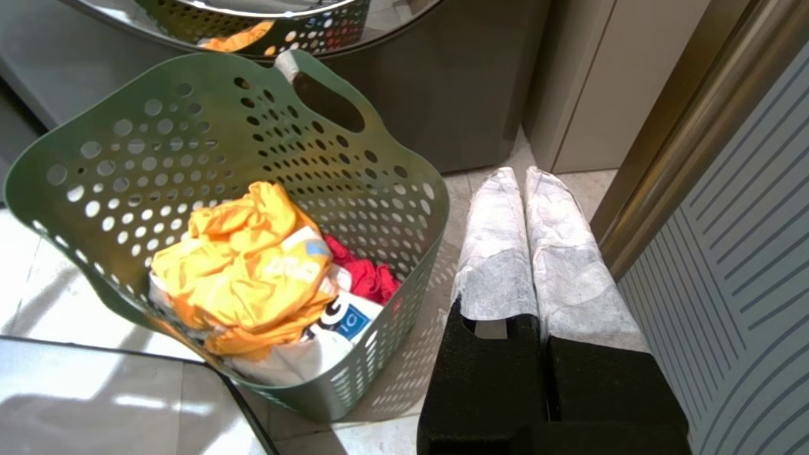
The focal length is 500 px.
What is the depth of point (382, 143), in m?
0.540
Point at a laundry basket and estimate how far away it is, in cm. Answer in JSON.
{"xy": [209, 129], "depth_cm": 64.5}
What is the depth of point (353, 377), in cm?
52.2
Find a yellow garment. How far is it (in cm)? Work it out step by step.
Position in the image: (247, 292)
Edge pixels: (176, 313), (319, 235)
Size in the image = √((319 − 176)² + (313 − 235)²) = 163 px
Physical size ≈ 19.8 cm
Depth = focal length × physical size ÷ size in the image = 500 × 19.8 ÷ 163 = 60.7 cm
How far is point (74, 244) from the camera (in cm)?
54.2
